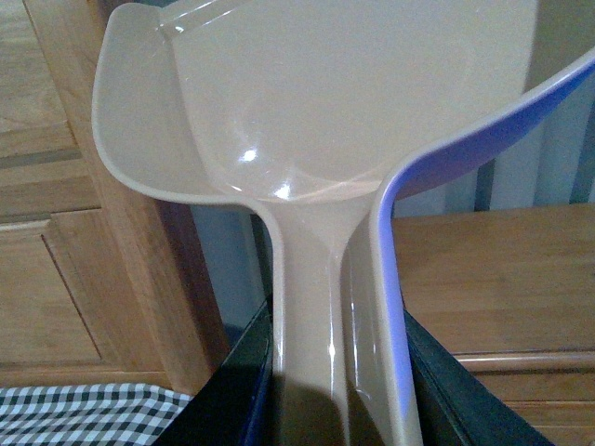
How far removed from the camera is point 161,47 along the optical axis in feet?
0.749

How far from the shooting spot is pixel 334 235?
3.94 inches

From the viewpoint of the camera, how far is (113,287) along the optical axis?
1.305 feet

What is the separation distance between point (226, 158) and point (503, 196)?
753mm

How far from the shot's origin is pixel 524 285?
558mm

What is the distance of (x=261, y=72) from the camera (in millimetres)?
202

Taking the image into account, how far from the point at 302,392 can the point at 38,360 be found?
0.506m

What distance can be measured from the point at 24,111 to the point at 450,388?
15.44 inches

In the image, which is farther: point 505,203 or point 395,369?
point 505,203

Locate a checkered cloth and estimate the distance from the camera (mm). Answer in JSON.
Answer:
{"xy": [84, 413], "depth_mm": 457}

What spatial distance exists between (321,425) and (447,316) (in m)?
0.497

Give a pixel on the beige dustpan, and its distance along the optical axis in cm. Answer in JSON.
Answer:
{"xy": [353, 111], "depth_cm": 17.7}

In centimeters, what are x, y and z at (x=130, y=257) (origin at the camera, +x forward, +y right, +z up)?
(36.9, -16.6, -3.0)

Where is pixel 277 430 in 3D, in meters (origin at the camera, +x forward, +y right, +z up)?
(0.073, -0.004, -0.040)

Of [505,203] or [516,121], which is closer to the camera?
[516,121]

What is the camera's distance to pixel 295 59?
19.4 centimetres

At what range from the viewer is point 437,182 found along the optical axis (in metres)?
0.105

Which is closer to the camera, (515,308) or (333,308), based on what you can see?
(333,308)

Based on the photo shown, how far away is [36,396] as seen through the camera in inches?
18.73
